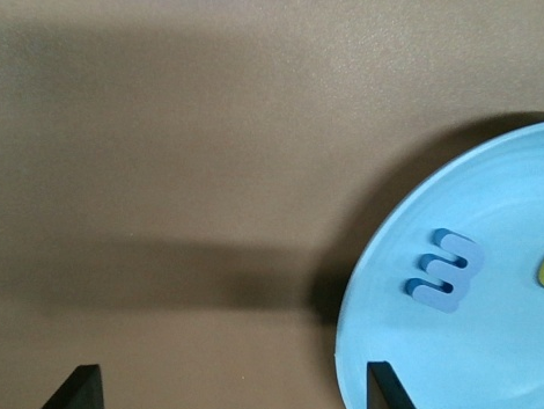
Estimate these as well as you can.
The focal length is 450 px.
<question>Is the spot at pixel (178, 349) nearer the camera than the spot at pixel (483, 49), or is it the reverse? Return JSON.</question>
<answer>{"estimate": "spot at pixel (483, 49)"}</answer>
<question>What distance separates the spot at pixel (72, 139) from the spot at pixel (498, 82)? Measure in millimeters. Return JSON.</question>
<answer>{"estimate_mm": 185}</answer>
<question>The spot at pixel (38, 228) and the spot at pixel (178, 349): distance? Measure in millimeters. Return JSON.</question>
<answer>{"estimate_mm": 87}</answer>
<question>Along the viewing direction, how far away is the spot at pixel (38, 228)? Measure in millimeters. Return JSON.</question>
<answer>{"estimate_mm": 199}</answer>
<question>Could you estimate how far the spot at pixel (406, 180) is from the camera? Measure in millimeters. Return JSON.</question>
<answer>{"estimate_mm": 204}</answer>
<question>What's the range from the camera to the spot at pixel (498, 82)? Measure in millimeters. Return JSON.</question>
<answer>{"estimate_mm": 194}</answer>
